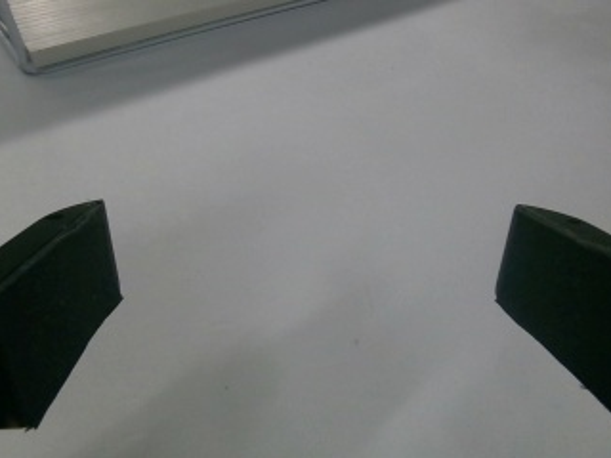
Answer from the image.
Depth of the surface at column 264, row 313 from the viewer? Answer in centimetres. 15.3 centimetres
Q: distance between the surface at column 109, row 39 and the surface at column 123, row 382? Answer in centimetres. 19.1 centimetres
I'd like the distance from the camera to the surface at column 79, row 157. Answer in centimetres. 18.6 centimetres
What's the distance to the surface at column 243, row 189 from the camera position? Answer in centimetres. 19.0 centimetres
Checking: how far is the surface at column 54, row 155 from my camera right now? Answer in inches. 7.3 inches
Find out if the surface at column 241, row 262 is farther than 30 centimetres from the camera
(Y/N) N
